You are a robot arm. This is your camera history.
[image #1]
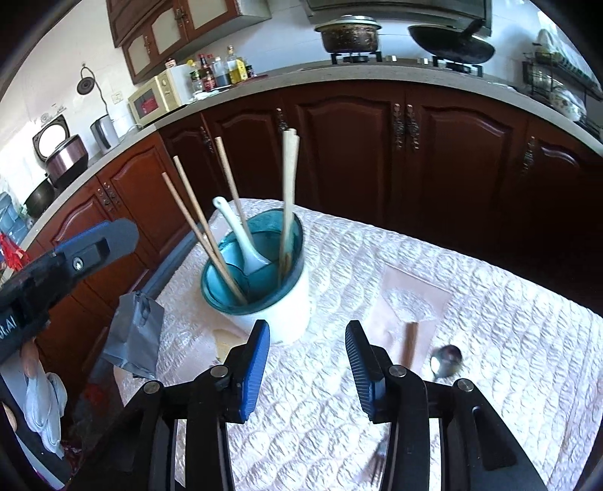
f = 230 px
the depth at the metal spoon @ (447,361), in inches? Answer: Measured from the camera, the metal spoon @ (447,361) is 8.6 in away.
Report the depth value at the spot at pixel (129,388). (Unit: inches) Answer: Seen from the camera, the spot at pixel (129,388) lies at a depth of 10.6 in.
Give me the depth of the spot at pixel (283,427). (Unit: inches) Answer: Along the camera's viewing axis, the spot at pixel (283,427) is 8.8 in out.
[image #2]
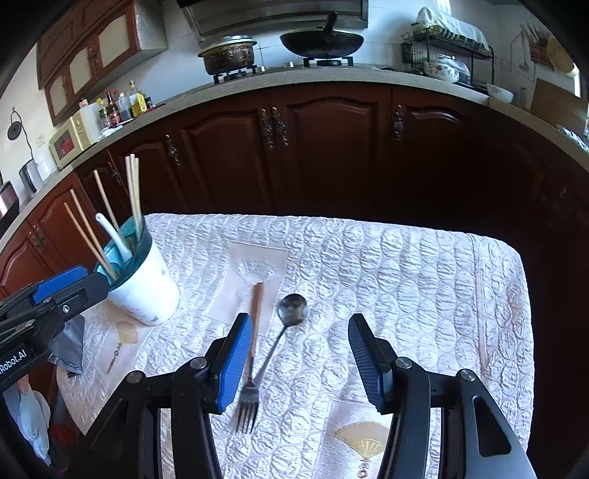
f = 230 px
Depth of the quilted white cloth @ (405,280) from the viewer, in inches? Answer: The distance from the camera to the quilted white cloth @ (405,280) comes out to 11.2 in.
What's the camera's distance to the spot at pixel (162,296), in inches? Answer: Relative to the camera, the spot at pixel (162,296) sits at a depth of 11.4 in.
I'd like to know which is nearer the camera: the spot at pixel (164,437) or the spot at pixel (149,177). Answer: Checking the spot at pixel (164,437) against the spot at pixel (149,177), the one with less depth is the spot at pixel (164,437).
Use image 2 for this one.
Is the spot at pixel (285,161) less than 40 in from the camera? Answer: yes
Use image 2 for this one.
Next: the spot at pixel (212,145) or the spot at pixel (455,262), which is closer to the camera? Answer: The nearer to the camera, of the spot at pixel (212,145) and the spot at pixel (455,262), is the spot at pixel (455,262).
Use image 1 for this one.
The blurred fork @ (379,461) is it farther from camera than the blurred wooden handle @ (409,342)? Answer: no
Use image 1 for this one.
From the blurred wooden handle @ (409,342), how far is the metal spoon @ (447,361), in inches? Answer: The Euclidean distance from the blurred wooden handle @ (409,342) to the metal spoon @ (447,361) measures 2.2 in.
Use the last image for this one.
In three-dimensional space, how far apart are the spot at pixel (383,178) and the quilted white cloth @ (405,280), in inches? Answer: The distance from the spot at pixel (383,178) to the quilted white cloth @ (405,280) is 24.0 in.
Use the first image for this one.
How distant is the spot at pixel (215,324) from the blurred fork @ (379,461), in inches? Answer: The estimated distance from the spot at pixel (215,324) to the blurred fork @ (379,461) is 11.5 in.
